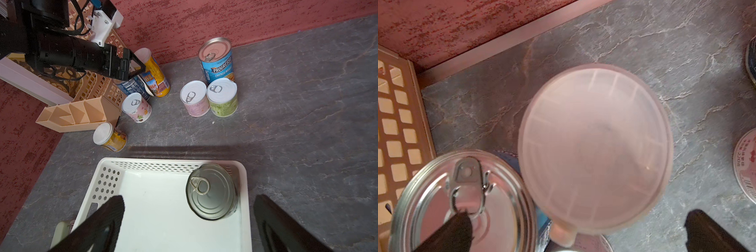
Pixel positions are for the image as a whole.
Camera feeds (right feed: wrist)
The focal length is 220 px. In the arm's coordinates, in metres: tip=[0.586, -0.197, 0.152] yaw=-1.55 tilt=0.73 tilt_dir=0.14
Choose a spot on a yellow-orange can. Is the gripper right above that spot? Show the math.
Yellow-orange can: pixel (595, 149)
Going straight down, the gripper lands at: (578, 221)
Gap right in the picture ≈ 0.008 m
Gap up in the picture ≈ 0.028 m
Picture right, in the arm's axes = (cos(yaw), sin(yaw)) = (cos(-1.55), sin(-1.55)) = (0.021, -1.000)
Picture up, in the arm's axes = (-sin(yaw), cos(yaw)) = (1.000, 0.021)
Move = gap right × picture right + gap up × picture up = 0.008 × (0.021, -1.000) + 0.028 × (1.000, 0.021) = (0.028, -0.007) m
New position = tip + move = (0.586, -0.197) + (0.028, -0.007) = (0.614, -0.204) m
Length of the move = √(0.028² + (-0.007)²) = 0.029 m
Lined up (within 0.02 m)? 0.029 ≥ 0.02, so no
